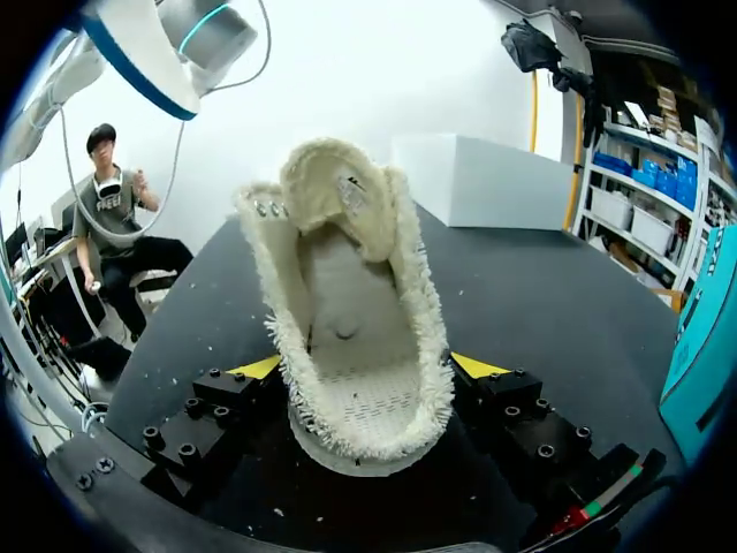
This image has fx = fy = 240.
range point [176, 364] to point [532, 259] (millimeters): 381
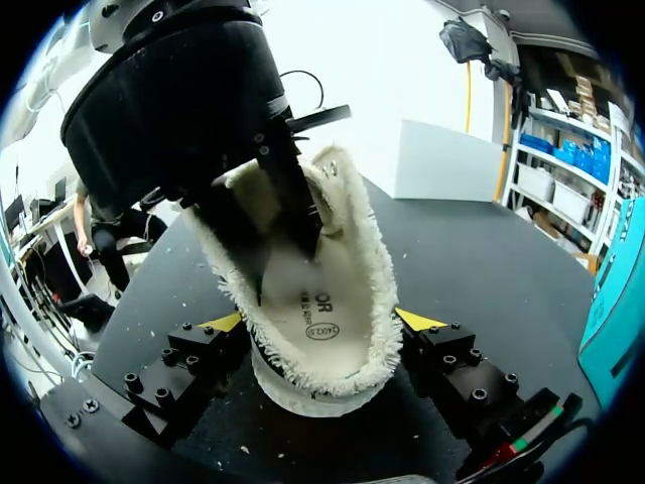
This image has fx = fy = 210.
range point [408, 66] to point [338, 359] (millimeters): 1858
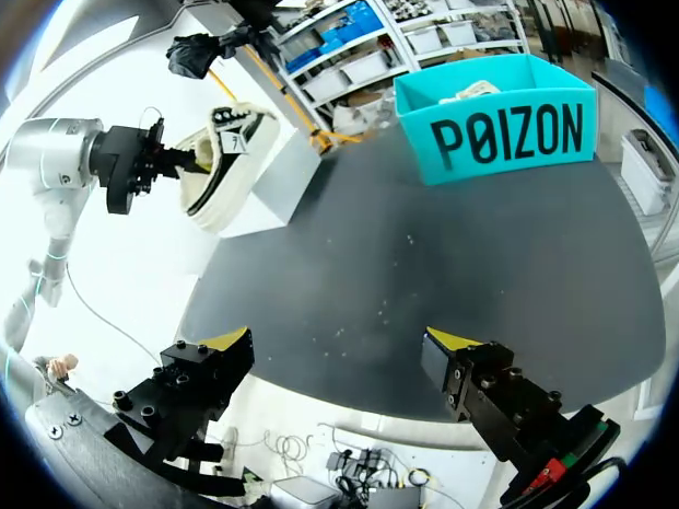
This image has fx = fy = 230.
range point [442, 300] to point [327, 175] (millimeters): 494
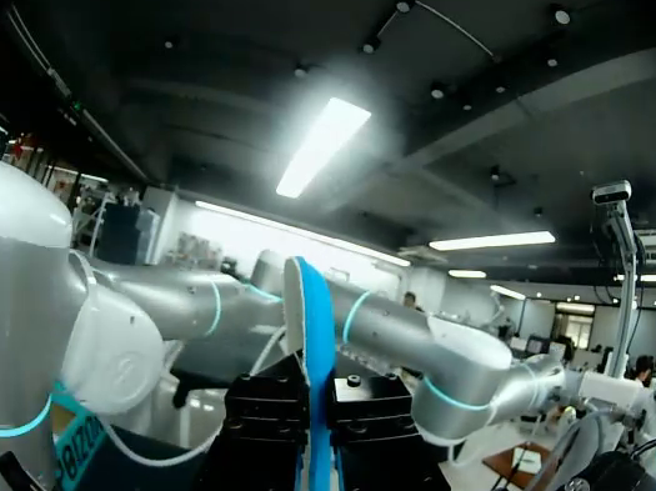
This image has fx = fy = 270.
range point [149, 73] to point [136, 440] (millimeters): 3420
